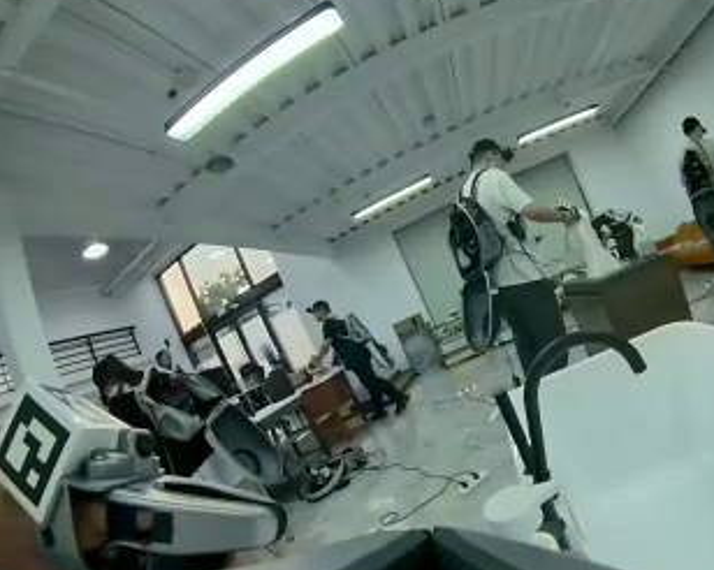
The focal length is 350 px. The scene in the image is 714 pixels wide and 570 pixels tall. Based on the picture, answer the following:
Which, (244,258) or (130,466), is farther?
(244,258)

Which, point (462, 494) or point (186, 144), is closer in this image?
point (462, 494)

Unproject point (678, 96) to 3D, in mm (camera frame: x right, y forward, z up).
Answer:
(3719, 3122, 2638)

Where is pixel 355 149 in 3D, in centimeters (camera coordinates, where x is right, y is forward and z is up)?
(-4.4, 396.2, 150.4)

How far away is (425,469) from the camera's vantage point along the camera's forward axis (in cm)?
203.7

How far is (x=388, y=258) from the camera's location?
4.899 metres

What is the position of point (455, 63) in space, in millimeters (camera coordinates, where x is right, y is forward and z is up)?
(791, 2988, 2055)

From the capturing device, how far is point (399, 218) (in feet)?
16.116

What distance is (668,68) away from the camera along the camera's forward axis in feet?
10.246

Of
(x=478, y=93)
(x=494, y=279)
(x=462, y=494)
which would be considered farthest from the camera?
(x=478, y=93)

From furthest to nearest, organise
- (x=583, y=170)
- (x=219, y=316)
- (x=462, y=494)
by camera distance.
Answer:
(x=219, y=316) → (x=583, y=170) → (x=462, y=494)

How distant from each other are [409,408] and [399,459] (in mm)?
1323

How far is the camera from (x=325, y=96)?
2793mm

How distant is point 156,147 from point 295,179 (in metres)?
1.708

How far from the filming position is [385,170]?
185.60 inches

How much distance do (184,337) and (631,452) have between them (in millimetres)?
5660

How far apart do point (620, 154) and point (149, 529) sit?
19.254 ft

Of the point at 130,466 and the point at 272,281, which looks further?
the point at 272,281

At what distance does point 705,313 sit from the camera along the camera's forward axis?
6.551ft

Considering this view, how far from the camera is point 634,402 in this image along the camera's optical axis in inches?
34.34

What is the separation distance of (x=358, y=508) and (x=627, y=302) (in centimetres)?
201.2

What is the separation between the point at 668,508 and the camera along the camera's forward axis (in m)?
0.623

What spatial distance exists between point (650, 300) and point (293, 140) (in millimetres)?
3165
